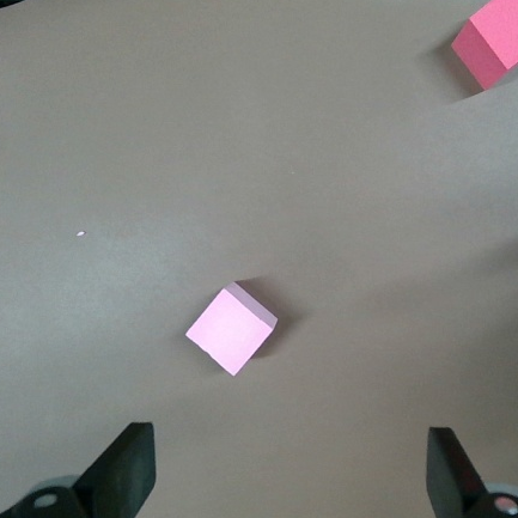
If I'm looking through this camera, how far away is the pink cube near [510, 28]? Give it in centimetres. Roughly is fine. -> approx. 42 centimetres
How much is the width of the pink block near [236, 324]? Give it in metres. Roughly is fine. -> approx. 0.06 metres
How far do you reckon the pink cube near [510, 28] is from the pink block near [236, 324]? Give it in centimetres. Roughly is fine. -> approx. 37 centimetres
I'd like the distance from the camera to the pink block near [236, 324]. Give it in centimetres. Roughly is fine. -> approx. 44 centimetres
